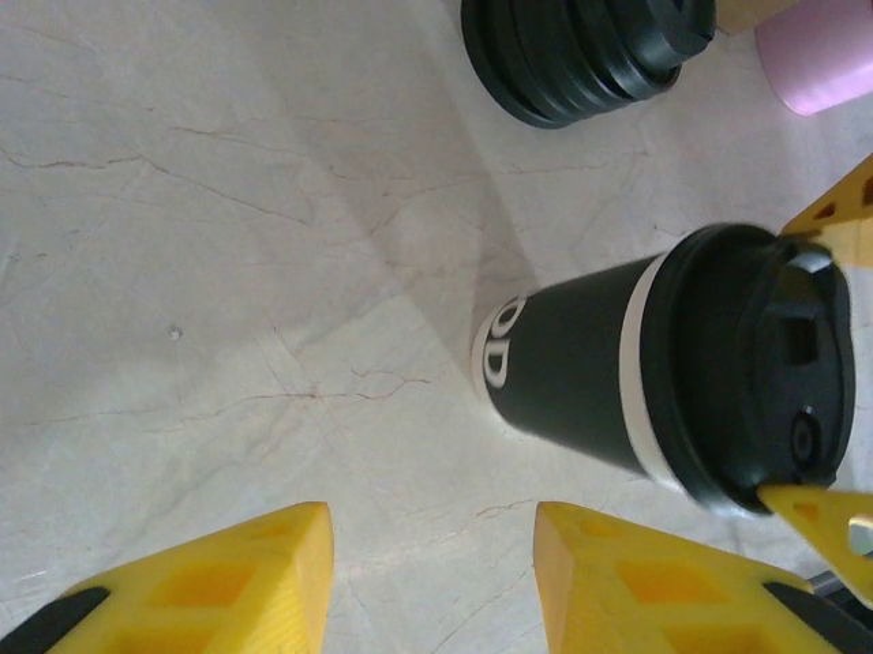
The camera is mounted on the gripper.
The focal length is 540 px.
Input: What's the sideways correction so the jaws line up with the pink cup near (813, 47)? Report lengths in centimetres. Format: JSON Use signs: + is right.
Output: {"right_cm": 25.5}
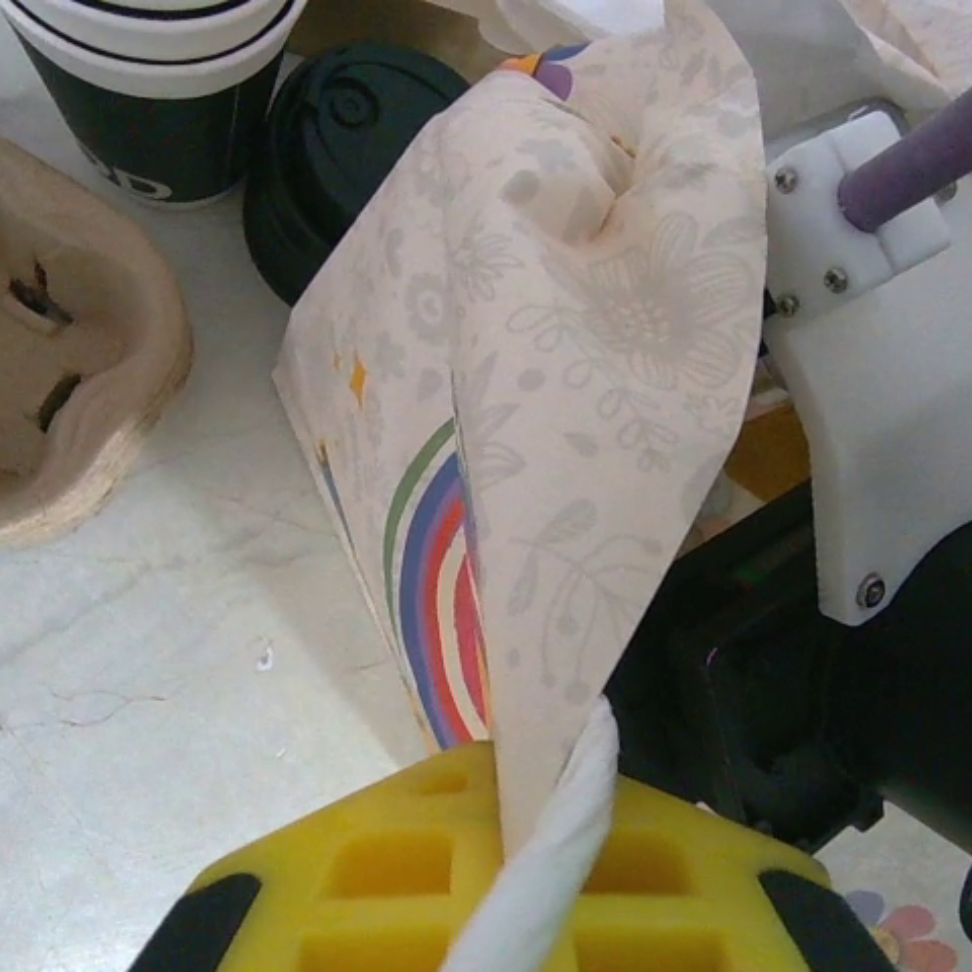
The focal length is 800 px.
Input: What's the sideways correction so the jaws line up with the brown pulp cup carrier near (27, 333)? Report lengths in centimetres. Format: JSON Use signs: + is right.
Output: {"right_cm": -15.4}
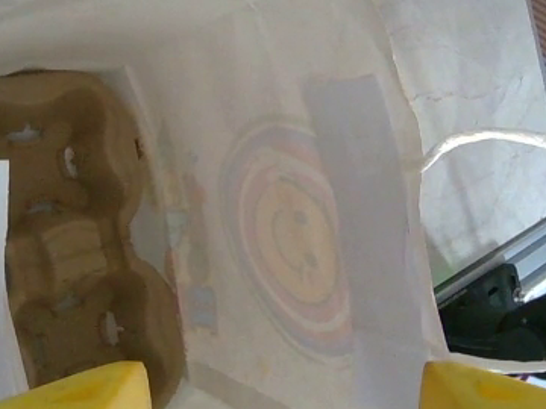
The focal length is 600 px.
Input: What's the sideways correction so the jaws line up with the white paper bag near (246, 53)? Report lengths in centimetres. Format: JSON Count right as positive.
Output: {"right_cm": -1.4}
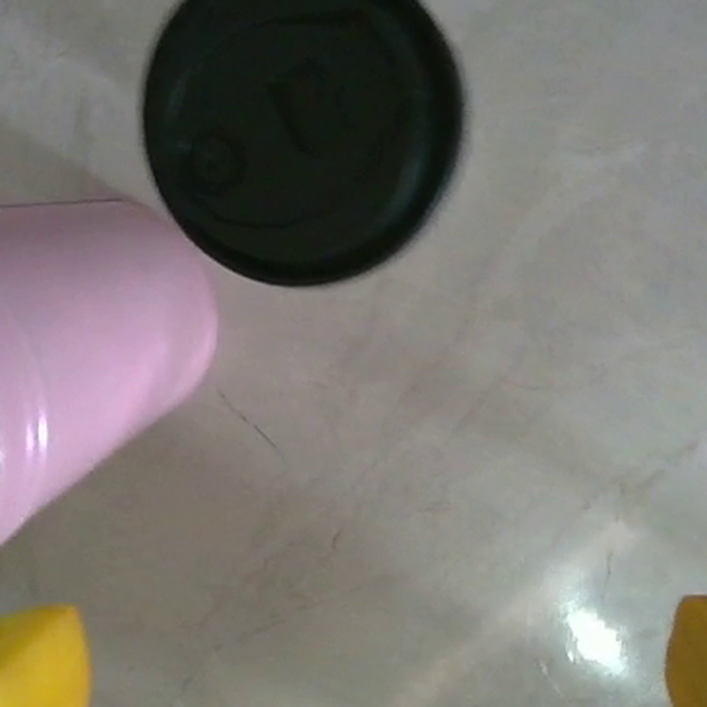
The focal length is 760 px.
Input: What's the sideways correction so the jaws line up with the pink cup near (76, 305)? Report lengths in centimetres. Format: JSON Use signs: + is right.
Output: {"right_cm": -9.0}
